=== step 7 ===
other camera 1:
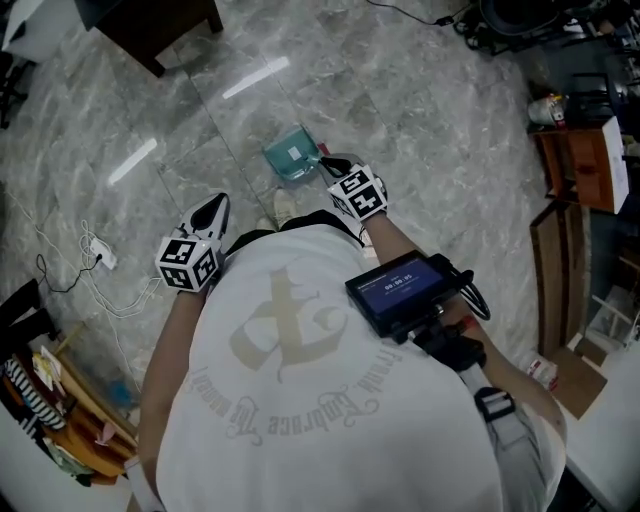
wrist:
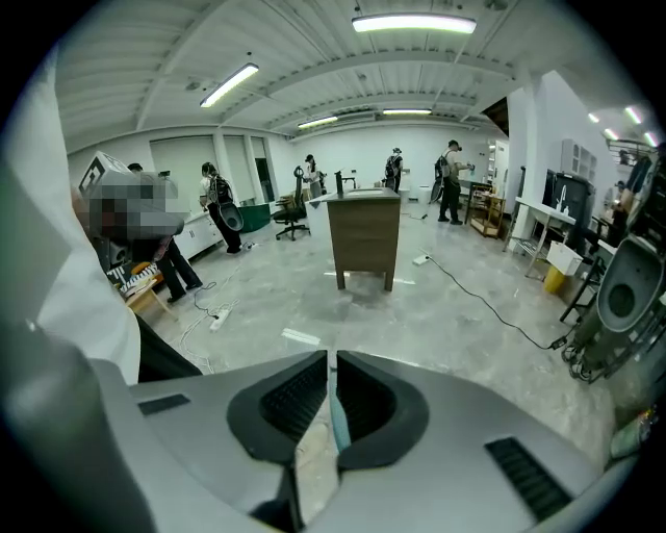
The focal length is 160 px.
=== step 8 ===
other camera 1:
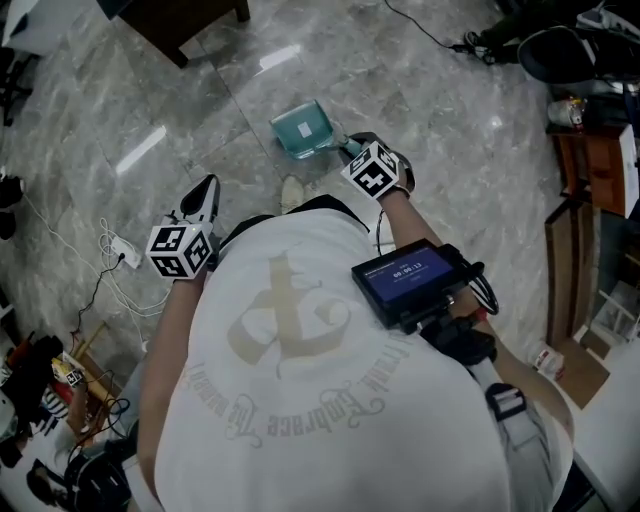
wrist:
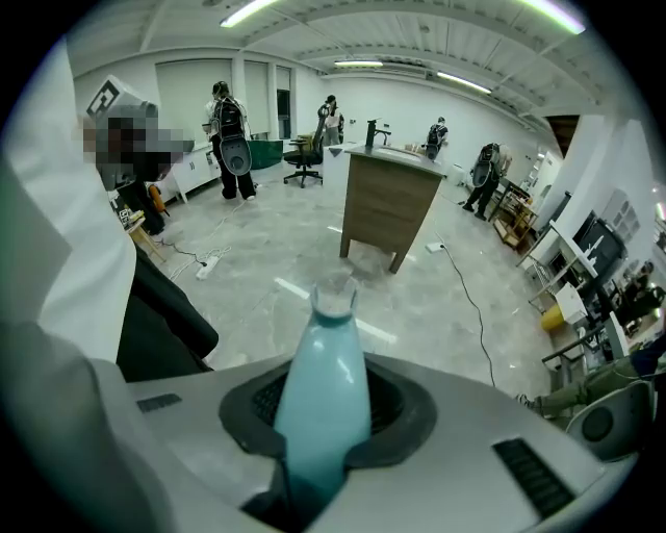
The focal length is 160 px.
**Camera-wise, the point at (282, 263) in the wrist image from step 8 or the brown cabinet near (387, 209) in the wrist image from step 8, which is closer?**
brown cabinet near (387, 209) in the wrist image from step 8

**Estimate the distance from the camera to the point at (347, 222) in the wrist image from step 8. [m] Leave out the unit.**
0.96

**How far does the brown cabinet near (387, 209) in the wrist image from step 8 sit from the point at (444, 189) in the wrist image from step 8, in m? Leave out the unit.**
3.11

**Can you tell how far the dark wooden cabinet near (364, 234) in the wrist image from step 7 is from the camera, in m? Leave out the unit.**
1.03

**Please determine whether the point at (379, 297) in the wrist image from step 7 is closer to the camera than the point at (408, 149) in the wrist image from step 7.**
Yep.

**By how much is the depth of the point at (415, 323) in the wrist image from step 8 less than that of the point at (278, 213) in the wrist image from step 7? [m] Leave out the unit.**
1.56

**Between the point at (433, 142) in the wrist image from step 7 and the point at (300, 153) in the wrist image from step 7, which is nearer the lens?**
point at (433, 142) in the wrist image from step 7

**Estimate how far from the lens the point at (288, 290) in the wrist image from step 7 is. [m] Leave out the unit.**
1.43

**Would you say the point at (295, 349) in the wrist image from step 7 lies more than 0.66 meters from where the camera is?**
Yep.

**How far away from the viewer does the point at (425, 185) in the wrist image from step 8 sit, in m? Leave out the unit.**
0.63

